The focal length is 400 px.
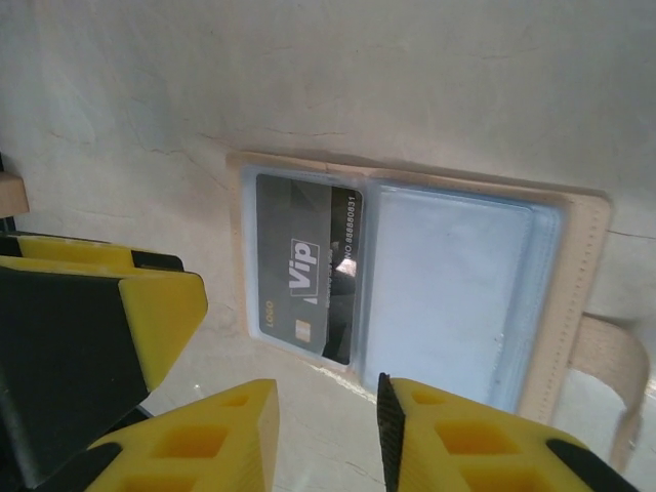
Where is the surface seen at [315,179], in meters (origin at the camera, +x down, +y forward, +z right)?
(-0.028, 0.170, -0.003)

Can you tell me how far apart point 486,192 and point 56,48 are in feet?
0.895

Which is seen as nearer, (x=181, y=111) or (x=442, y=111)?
(x=442, y=111)

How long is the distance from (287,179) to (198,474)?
136mm

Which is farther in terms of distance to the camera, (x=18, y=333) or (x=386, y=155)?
(x=386, y=155)

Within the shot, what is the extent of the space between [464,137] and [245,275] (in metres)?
0.124

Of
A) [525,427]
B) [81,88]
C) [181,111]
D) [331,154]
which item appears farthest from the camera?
[81,88]

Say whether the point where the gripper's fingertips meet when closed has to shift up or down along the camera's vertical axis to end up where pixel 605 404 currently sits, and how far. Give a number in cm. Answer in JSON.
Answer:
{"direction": "down", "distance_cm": 2.1}

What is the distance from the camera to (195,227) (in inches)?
9.18

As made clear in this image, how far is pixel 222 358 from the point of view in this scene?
0.849 feet

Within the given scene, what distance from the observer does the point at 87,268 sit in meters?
0.126

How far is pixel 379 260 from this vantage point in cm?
16.3

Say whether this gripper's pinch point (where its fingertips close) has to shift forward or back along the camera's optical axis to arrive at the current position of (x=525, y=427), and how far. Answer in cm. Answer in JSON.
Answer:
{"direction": "back", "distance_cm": 2.7}

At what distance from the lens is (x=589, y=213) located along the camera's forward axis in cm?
12.7

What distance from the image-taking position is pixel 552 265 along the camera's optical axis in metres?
0.138

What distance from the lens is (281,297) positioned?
200 millimetres

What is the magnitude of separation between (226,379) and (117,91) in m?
0.190

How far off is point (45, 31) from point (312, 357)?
0.856 ft

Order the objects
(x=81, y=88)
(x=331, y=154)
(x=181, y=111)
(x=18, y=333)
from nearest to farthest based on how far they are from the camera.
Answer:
(x=18, y=333) → (x=331, y=154) → (x=181, y=111) → (x=81, y=88)

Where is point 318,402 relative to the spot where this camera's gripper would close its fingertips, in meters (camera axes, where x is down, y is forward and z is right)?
(0.051, 0.131, -0.004)

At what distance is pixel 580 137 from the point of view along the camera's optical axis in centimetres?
12.3

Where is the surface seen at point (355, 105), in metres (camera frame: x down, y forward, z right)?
(-0.056, 0.159, 0.013)

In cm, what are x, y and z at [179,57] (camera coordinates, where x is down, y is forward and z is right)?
(-9.5, 20.0, -7.2)

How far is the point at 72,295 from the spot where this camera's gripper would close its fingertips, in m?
0.073

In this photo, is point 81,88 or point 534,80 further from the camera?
point 81,88

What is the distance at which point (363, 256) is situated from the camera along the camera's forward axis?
16.7 centimetres

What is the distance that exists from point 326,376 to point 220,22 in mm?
180
